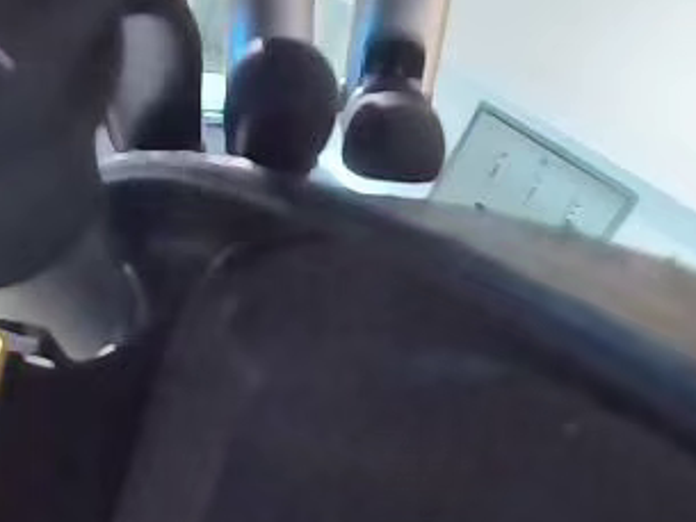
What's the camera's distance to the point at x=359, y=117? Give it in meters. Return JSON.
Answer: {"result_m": 0.130}
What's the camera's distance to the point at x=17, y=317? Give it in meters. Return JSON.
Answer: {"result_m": 0.081}
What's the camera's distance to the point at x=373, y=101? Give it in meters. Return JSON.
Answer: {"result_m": 0.130}
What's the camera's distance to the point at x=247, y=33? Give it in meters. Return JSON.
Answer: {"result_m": 0.119}
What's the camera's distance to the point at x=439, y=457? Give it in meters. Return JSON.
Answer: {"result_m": 0.092}
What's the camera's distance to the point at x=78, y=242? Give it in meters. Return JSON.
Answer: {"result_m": 0.076}
